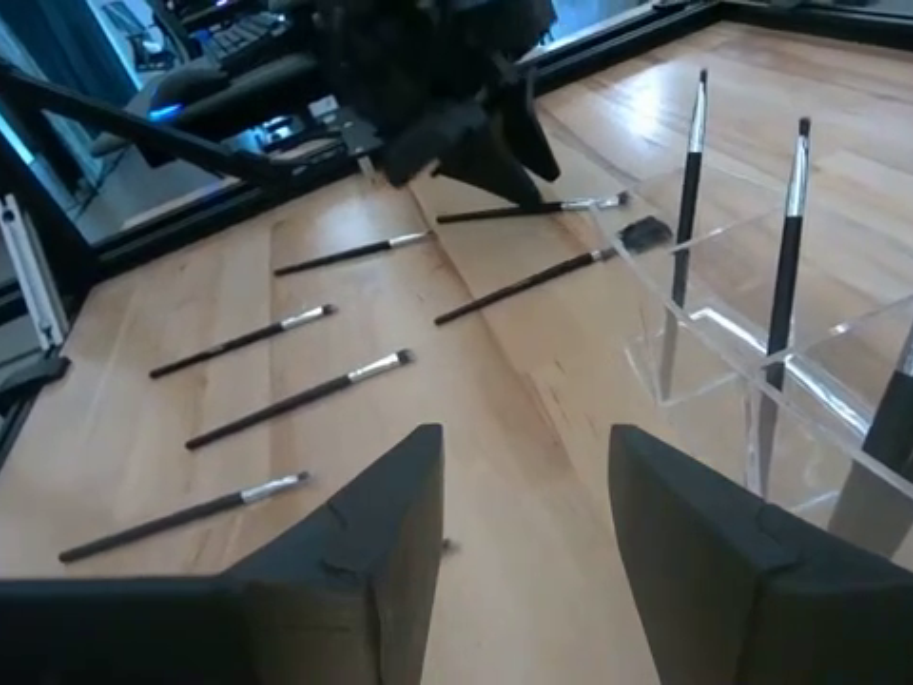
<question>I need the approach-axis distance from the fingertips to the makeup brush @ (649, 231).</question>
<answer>29.1 cm</answer>
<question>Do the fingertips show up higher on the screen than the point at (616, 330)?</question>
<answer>no</answer>
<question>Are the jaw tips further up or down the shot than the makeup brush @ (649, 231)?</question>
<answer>down</answer>
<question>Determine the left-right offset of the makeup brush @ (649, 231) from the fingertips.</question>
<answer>right by 10.0 cm</answer>
